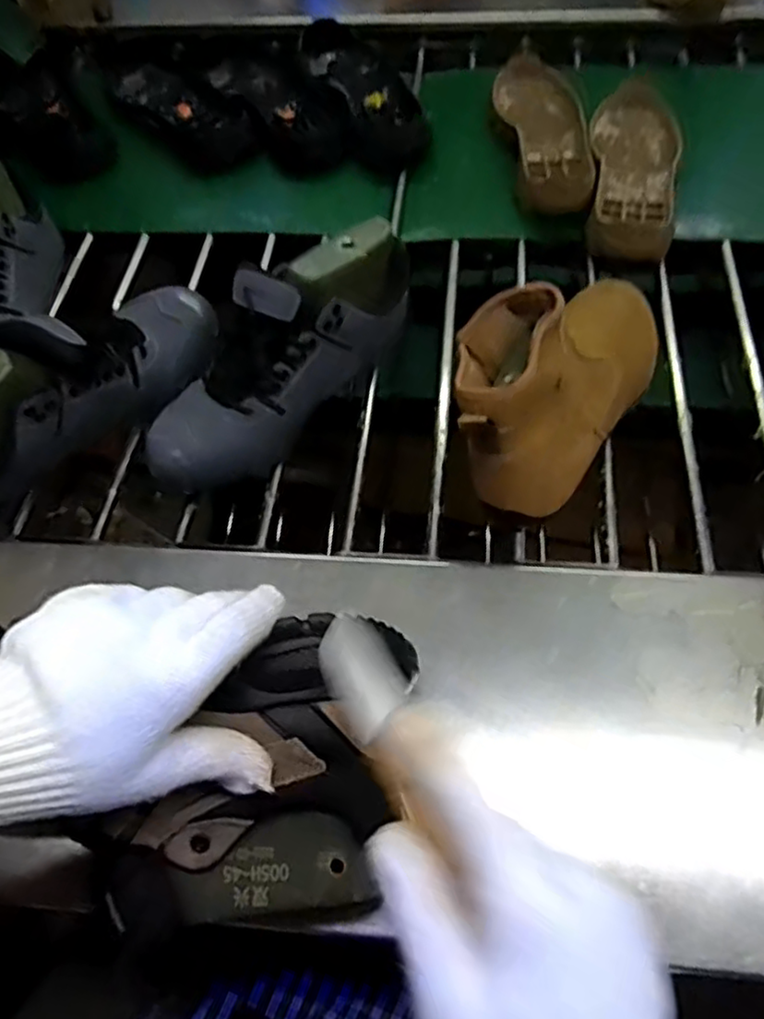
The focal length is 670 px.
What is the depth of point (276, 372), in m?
0.515
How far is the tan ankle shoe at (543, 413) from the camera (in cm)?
51.9
